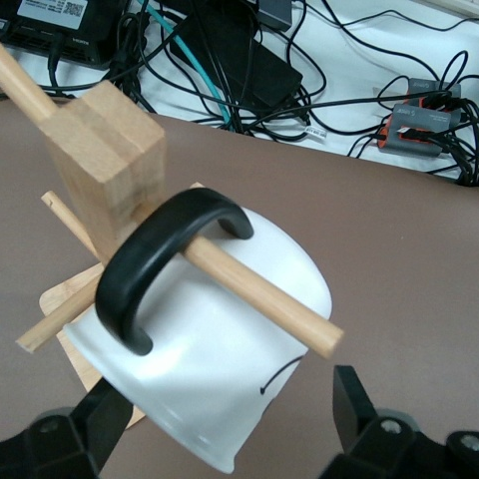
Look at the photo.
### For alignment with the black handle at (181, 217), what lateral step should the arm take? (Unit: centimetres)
Left: 1.3 cm.

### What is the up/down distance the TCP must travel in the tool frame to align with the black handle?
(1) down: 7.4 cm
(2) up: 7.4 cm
2

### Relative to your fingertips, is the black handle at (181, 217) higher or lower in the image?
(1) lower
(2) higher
2

